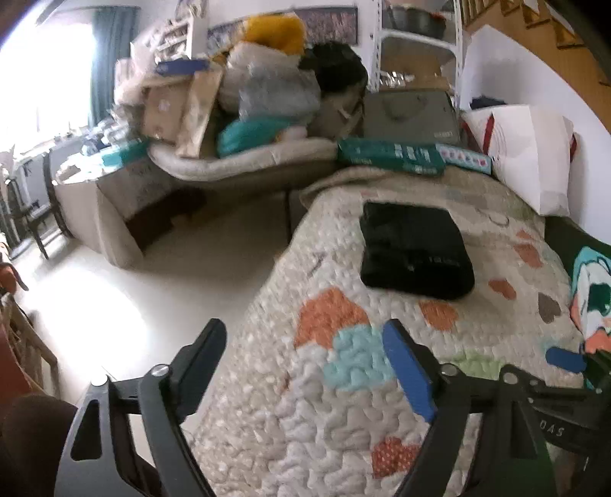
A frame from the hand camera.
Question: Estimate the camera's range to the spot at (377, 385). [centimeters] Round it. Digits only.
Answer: 19

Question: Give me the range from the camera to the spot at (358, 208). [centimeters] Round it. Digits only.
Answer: 50

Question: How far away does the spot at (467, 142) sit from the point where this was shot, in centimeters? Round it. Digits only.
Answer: 62

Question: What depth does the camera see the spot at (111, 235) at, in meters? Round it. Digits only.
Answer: 0.78

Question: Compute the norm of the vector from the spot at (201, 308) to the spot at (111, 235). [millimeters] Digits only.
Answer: 582

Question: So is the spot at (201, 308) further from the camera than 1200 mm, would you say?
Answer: no

